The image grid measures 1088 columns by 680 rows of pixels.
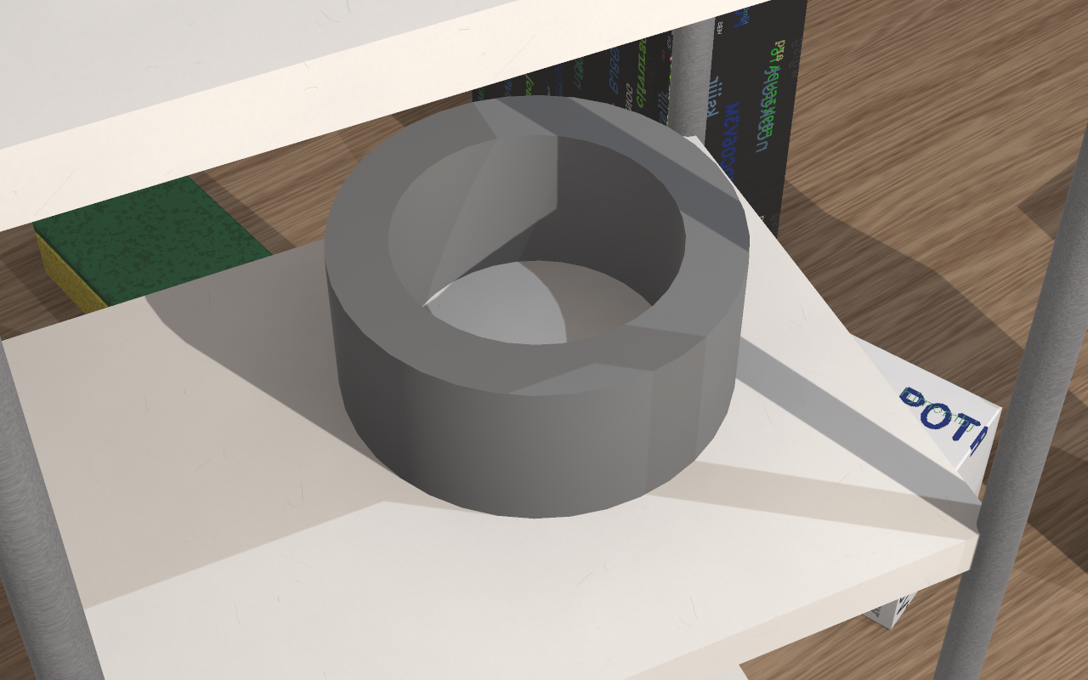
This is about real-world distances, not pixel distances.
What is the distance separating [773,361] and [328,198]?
1.343 ft

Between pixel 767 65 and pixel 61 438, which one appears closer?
pixel 61 438

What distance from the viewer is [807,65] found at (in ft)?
3.161

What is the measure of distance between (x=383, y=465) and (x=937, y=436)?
284 mm

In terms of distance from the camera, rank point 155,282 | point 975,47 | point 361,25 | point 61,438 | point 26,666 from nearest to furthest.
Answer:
1. point 361,25
2. point 61,438
3. point 26,666
4. point 155,282
5. point 975,47

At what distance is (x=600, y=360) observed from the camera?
465 millimetres

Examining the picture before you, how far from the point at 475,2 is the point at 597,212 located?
0.239m

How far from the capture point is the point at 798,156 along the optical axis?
3.011 ft

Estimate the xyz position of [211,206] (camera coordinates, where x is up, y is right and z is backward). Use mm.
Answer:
(59, -146, -846)

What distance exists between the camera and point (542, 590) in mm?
478

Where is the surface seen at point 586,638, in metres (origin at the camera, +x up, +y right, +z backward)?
(-0.072, 0.010, -0.469)

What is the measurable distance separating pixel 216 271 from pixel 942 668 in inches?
15.58

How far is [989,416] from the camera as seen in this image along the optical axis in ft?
2.377

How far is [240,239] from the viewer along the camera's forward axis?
2.731 feet

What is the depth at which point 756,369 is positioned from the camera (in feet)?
1.730

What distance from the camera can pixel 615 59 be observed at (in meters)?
0.771

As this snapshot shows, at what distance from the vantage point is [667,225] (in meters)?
0.513

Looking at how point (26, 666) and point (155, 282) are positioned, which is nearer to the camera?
point (26, 666)

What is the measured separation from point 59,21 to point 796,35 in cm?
49.3

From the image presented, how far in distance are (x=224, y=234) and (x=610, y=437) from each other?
15.68 inches

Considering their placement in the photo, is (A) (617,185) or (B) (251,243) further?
(B) (251,243)

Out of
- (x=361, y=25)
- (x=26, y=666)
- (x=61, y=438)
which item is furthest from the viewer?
(x=26, y=666)

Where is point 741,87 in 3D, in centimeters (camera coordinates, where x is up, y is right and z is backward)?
(9.9, 7.7, -75.7)
